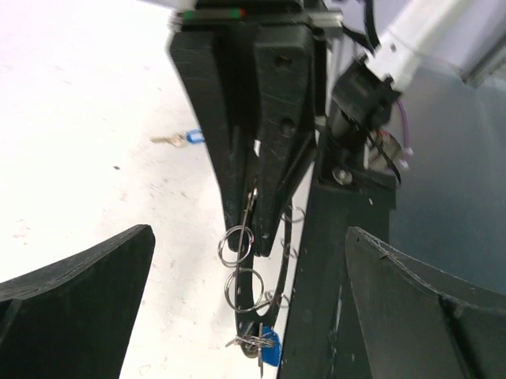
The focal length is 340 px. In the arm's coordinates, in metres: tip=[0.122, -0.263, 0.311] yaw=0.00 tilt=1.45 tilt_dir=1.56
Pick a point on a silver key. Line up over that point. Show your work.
Silver key: pixel (176, 140)
Spot straight below the gripper: (237, 271)
Offset right in the picture ≈ -0.086 m
Offset up in the picture ≈ 0.289 m
Picture right, in the arm's axes = (cos(yaw), sin(yaw)) = (cos(0.00), sin(0.00)) = (1.000, 0.000)
Picture up, in the arm's axes = (-sin(yaw), cos(yaw)) = (0.000, 1.000)
Move = offset right × picture right + offset up × picture up = -0.086 × (1.000, 0.000) + 0.289 × (0.000, 1.000) = (-0.086, 0.289) m
Goal = tip + move = (0.122, -0.263) + (-0.086, 0.289) = (0.036, 0.026) m
Length of the move = √((-0.086)² + 0.289²) = 0.302 m
Already lined up (within 0.02 m)? 0.302 ≥ 0.02, so no
